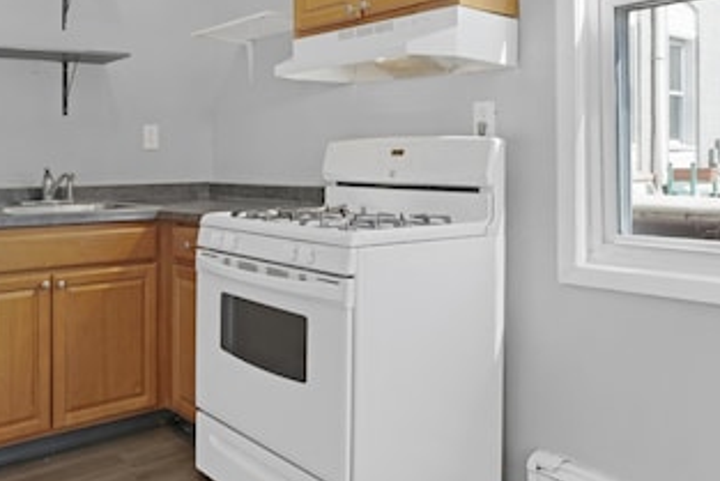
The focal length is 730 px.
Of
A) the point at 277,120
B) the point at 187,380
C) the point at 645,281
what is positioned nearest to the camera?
the point at 645,281

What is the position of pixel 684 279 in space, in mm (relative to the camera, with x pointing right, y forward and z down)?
(798, 1963, 91)

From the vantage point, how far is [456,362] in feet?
6.97

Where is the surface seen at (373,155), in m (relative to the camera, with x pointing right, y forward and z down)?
(0.04, 2.51, -0.29)

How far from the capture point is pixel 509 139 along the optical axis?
7.59ft

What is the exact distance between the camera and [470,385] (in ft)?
7.13

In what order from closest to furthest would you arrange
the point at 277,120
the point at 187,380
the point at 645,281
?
1. the point at 645,281
2. the point at 187,380
3. the point at 277,120

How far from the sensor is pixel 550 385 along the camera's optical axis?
2.27m

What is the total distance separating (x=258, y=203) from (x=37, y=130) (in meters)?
1.01

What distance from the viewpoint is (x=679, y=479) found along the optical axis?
2.03m

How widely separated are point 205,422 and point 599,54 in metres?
1.64

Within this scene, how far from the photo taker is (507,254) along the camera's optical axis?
234 cm

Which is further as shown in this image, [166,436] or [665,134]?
[166,436]

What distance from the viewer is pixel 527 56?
2.25 meters

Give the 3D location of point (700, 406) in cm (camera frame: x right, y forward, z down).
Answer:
(83, 198, 40)

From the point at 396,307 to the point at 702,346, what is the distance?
75 cm

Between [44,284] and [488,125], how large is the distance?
1.56 m

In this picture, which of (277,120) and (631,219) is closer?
(631,219)

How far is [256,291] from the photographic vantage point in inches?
83.1

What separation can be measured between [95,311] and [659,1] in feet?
6.67

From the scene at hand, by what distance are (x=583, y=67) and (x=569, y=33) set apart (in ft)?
0.35

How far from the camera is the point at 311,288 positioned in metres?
1.91

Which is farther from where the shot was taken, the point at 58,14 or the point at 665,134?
the point at 58,14
